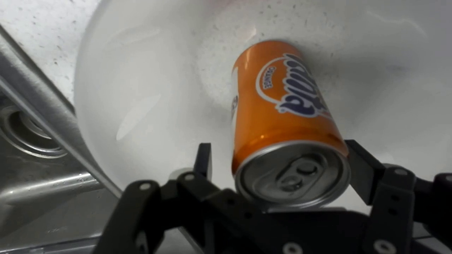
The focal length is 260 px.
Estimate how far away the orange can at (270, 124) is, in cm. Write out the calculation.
True size: about 5.2 cm
Opposite edges: (233, 124), (335, 124)
Size in pixels = 335 - 233 = 102 px
Distance from the camera = focal length * true size / size in pixels = 260 * 5.2 / 102 = 13.3 cm
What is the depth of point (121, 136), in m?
0.159
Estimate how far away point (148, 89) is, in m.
0.178
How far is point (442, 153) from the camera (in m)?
0.261
